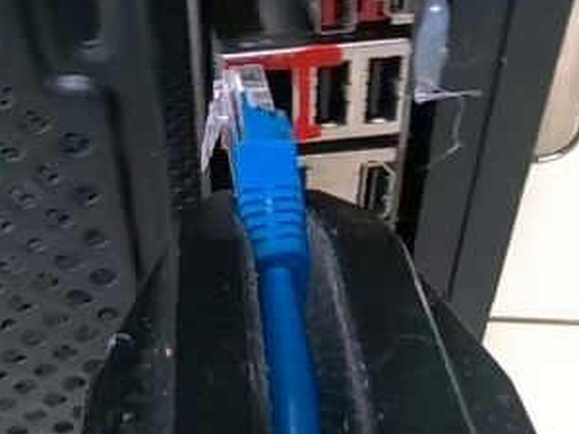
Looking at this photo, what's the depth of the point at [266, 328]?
7.9 cm
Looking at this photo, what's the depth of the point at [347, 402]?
6.6 cm
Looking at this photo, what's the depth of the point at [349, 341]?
6.7 cm
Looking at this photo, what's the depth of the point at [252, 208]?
9.1 cm
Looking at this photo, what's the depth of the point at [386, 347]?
6.7 cm
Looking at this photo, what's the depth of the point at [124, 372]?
6.5 cm
